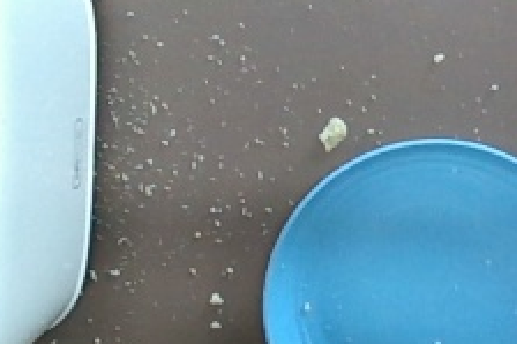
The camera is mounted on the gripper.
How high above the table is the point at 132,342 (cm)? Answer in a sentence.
It's 0.0 cm up.
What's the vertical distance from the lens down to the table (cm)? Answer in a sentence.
It's 52.3 cm up.
